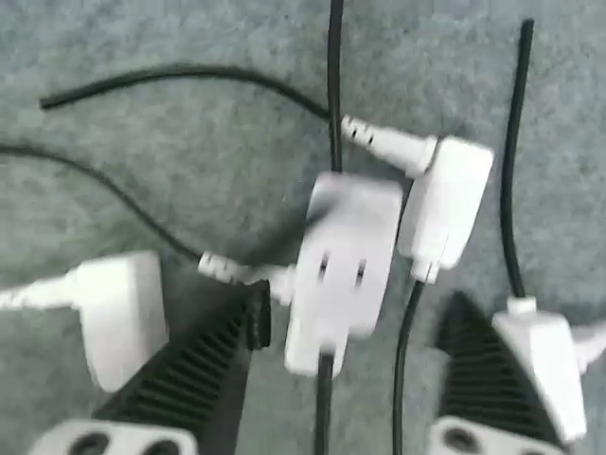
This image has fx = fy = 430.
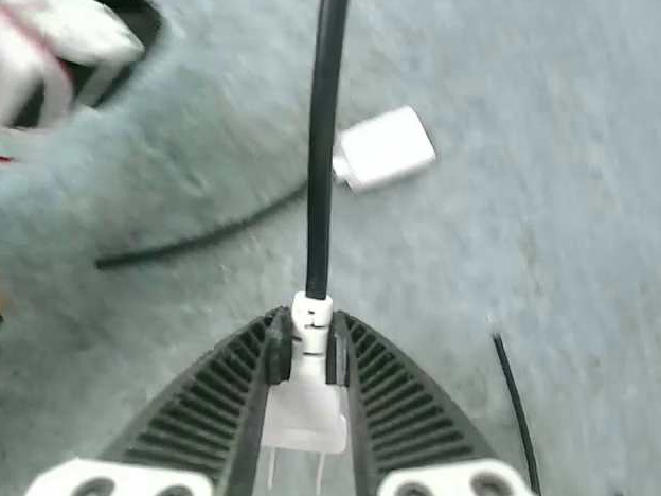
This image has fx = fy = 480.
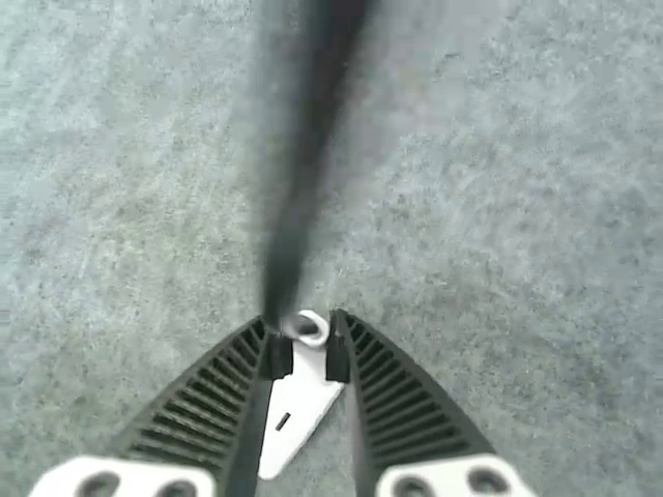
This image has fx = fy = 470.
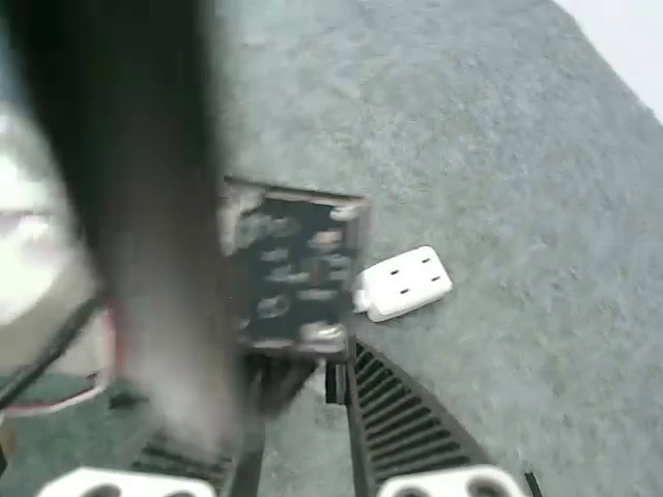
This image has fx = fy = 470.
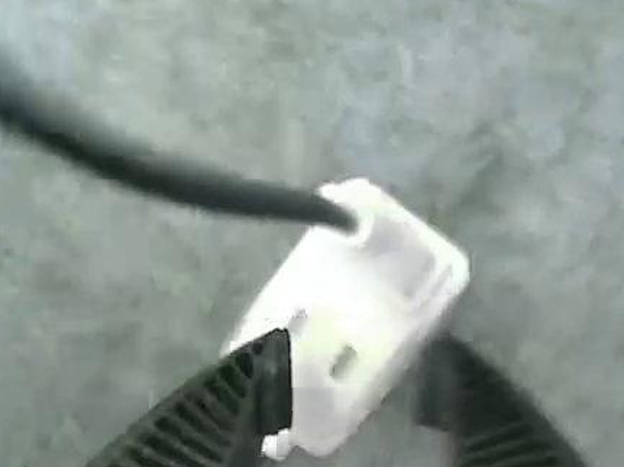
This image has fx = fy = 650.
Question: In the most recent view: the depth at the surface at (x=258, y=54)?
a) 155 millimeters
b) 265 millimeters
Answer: a)

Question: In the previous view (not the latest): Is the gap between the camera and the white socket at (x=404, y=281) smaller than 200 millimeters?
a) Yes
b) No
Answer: b)

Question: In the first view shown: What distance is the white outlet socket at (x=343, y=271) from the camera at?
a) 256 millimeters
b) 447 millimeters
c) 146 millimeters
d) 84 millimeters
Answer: c)

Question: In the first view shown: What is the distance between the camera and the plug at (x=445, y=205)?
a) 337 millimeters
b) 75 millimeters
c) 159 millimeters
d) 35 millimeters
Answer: c)

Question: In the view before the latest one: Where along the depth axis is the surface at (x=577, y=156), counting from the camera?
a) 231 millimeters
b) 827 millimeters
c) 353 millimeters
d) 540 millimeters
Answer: c)

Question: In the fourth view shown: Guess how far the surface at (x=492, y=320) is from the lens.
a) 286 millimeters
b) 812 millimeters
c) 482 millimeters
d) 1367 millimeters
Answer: a)

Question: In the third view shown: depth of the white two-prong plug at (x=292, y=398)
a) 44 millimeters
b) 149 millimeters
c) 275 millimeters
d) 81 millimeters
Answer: b)

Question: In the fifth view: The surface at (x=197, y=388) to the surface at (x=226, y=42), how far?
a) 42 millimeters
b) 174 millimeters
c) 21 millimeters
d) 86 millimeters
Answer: d)

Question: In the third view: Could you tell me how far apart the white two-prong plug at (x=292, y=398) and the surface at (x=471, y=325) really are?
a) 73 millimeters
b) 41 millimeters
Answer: a)

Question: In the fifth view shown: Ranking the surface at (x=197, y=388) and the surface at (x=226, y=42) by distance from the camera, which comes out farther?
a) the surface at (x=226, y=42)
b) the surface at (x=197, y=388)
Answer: a)

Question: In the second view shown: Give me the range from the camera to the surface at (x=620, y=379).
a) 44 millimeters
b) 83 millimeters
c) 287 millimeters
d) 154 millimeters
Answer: c)

